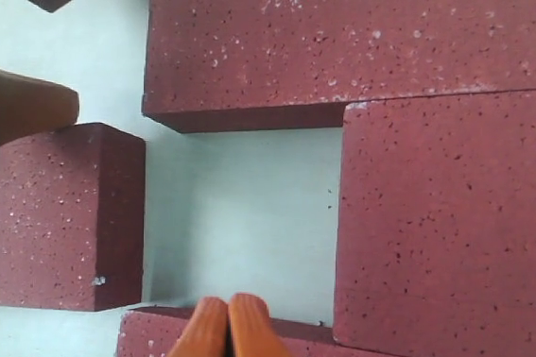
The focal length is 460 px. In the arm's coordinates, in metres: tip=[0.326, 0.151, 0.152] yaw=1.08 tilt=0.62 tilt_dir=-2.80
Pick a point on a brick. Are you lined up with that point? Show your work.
Brick: pixel (436, 252)
Going straight down, the gripper lands at: (340, 285)
Offset right in the image ~ 0.042 m
Offset up in the image ~ 0.018 m
Image right, in the arm's axes = (cos(yaw), sin(yaw)) = (cos(1.08), sin(1.08)) = (0.471, 0.882)
Image up, in the arm's axes = (-sin(yaw), cos(yaw)) = (-0.882, 0.471)
Move = offset right * image right + offset up * image up = 0.042 * (0.471, 0.882) + 0.018 * (-0.882, 0.471) = (0.004, 0.046) m
New position = tip + move = (0.326, 0.151) + (0.004, 0.046) = (0.330, 0.197) m
Distance to move = sqrt(0.004**2 + 0.046**2) = 0.046 m
Lined up (within 0.02 m)? 0.046 >= 0.02, so no
